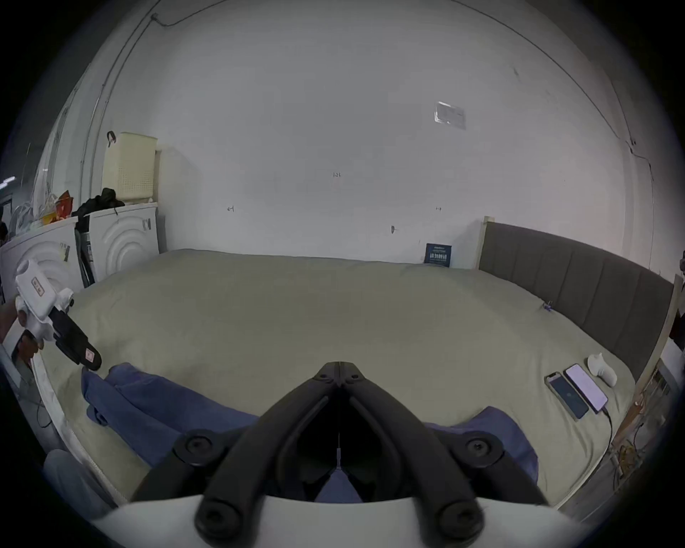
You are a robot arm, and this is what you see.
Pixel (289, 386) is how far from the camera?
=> 27.8 centimetres
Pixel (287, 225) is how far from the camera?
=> 112.5 centimetres
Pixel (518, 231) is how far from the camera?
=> 74.2 centimetres
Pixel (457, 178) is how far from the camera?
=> 102.2 centimetres
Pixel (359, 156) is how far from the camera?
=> 100.4 centimetres
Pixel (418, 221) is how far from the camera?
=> 111.1 centimetres
